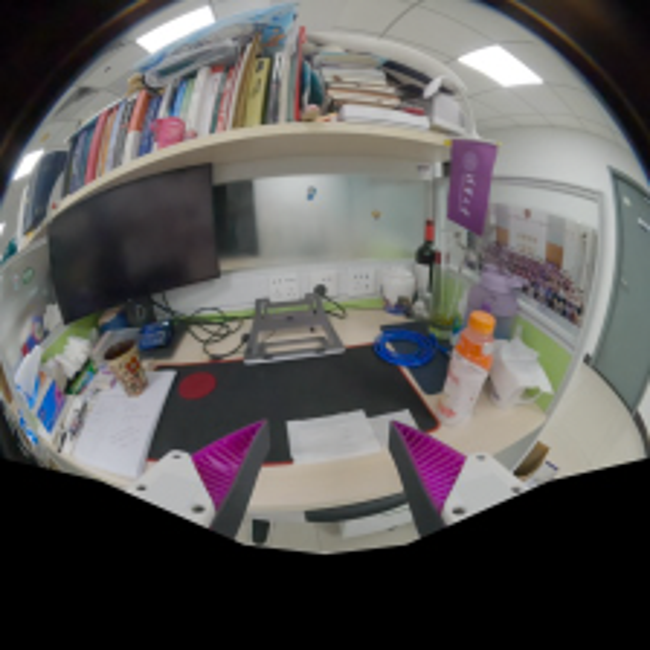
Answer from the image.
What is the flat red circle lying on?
The red circle is on the dark mat.

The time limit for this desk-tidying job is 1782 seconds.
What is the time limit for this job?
The time limit is 1782 seconds.

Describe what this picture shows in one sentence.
A wide-angle view of an office desk with a monitor, a laptop stand, a dark mat, a coiled blue cable and a shelf of books above, with two gripper fingers in the foreground.

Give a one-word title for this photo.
Workspace

Find the distance between the dark bottle at x=428, y=277 and the camera.
Estimated at 71.5 cm.

